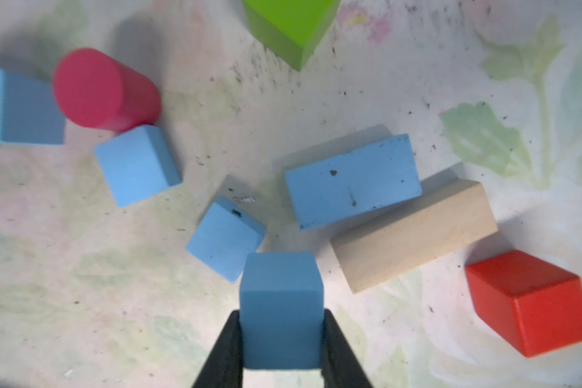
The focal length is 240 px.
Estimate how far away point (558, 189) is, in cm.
12.5
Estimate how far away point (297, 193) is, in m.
0.118
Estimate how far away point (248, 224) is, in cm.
12.2
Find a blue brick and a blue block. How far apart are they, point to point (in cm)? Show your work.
Blue brick: pixel (134, 158), depth ~ 11.8 cm
Blue block: pixel (366, 179), depth ~ 11.5 cm
Difference across the image ~ 11.4 cm
Depth difference = 11.8 - 11.5 = 0.3 cm
Distance = sqrt(difference across the image**2 + depth difference**2) = sqrt(11.4**2 + 0.3**2) = 11.4 cm
